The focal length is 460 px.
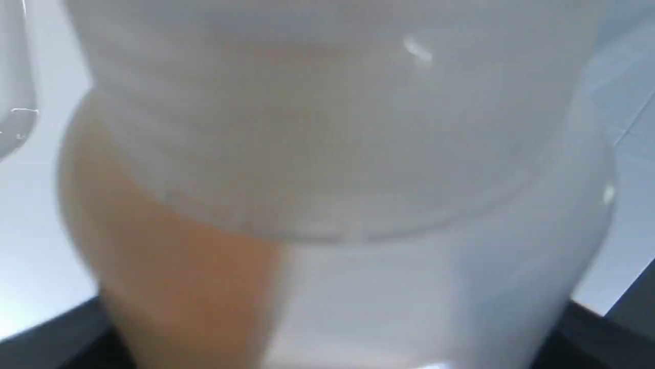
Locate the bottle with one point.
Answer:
(327, 205)

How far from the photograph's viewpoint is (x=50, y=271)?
0.445m

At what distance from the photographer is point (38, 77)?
33.3 cm

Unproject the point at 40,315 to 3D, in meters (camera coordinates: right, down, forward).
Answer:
(-0.285, 0.141, 0.456)

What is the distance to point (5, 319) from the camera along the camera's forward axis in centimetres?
40.3

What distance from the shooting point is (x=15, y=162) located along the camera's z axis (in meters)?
0.346

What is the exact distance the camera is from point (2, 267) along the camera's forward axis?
374 millimetres

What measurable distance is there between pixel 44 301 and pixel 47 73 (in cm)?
24.1

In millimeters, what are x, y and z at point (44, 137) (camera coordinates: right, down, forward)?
(-226, -29, 367)

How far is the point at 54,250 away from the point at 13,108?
171 millimetres

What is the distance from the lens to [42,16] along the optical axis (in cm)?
31.5

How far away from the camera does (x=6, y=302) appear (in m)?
0.397

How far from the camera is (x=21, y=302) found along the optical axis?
418mm
